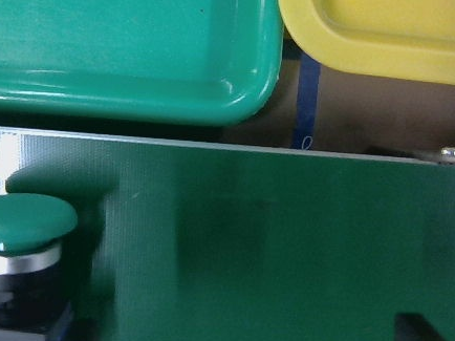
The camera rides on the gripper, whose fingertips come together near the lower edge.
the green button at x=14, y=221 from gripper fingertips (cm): 8.1
